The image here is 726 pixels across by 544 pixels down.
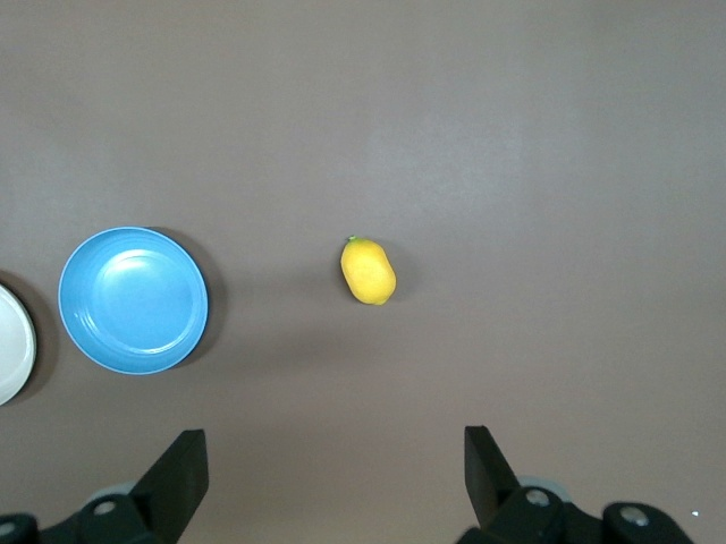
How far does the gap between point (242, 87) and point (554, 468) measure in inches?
26.50

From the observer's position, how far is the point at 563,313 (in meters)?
0.591

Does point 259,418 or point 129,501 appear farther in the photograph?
point 259,418

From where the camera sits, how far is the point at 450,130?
0.565m

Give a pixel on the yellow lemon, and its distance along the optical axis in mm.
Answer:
[368,270], 529 mm

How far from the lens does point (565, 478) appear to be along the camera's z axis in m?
0.620

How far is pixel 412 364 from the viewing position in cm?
60.4

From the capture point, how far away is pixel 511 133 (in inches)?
22.19

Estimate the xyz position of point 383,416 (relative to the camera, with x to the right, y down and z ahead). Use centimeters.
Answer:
(2.6, 20.0, 61.4)

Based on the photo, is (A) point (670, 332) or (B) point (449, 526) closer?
(A) point (670, 332)

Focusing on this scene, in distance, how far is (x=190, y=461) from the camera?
13.5 centimetres

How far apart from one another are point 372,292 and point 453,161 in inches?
7.97

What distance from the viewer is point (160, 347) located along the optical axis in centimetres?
59.5

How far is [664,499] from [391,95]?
679 millimetres

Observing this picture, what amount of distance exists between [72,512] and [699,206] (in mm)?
979

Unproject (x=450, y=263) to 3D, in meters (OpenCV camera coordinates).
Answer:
(0.114, -0.014, 0.586)

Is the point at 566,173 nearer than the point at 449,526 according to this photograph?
Yes

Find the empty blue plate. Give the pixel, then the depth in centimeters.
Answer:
(134, 299), 59.1 centimeters

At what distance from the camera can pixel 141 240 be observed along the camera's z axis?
57.7cm
